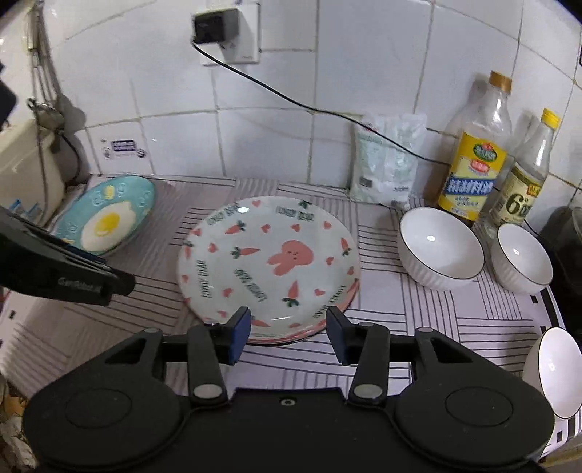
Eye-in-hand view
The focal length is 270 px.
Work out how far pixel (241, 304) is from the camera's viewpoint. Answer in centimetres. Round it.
28 cm
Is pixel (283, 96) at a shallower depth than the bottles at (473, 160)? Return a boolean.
false
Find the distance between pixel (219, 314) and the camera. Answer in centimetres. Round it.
26 cm
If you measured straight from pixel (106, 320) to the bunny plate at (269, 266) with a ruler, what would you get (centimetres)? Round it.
21 cm
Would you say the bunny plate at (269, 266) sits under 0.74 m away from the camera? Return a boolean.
true
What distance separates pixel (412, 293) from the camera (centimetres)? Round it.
31 cm
